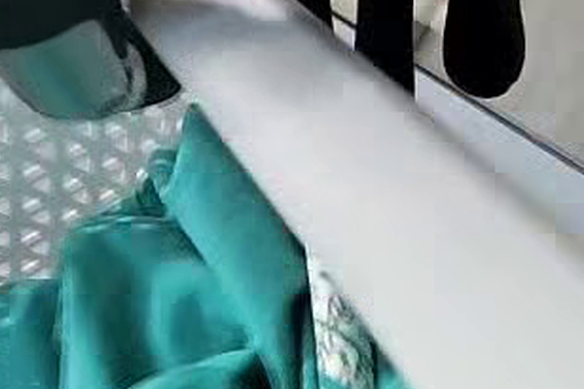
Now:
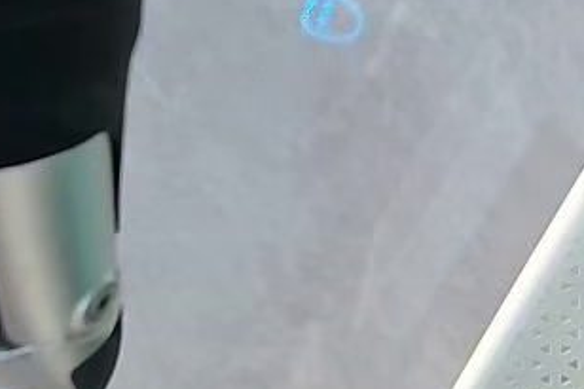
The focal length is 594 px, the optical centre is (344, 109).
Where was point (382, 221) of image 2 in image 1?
hidden
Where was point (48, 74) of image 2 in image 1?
on the gripper
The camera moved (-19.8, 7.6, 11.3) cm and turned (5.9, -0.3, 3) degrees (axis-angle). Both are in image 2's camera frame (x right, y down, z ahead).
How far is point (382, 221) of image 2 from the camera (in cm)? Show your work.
Same point in image 1: hidden, so can't triangulate
Estimated depth ≈ 47.6 cm
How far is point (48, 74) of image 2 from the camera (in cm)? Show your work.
Same point in image 1: it moves with the camera, so can't triangulate
Estimated depth ≈ 6.2 cm
